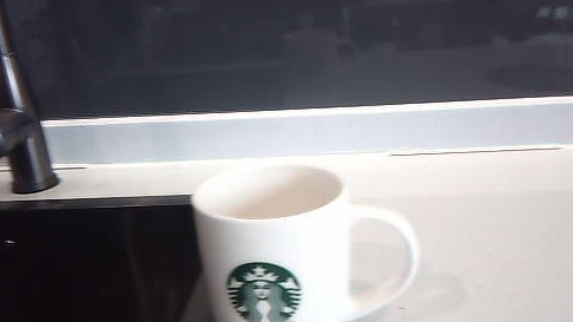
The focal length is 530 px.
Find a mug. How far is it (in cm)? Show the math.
Position in the image: (271, 260)
Edge pixels: (207, 281), (414, 232)
Apparent size = sqrt((414 - 207)^2 + (281 - 232)^2) = 213 px
Actual size: about 11.6 cm
Depth = focal length * actual size / apparent size = 530 * 11.6 / 213 = 28.9 cm
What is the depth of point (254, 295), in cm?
27.9
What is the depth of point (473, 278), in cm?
36.7
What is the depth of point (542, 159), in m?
0.575
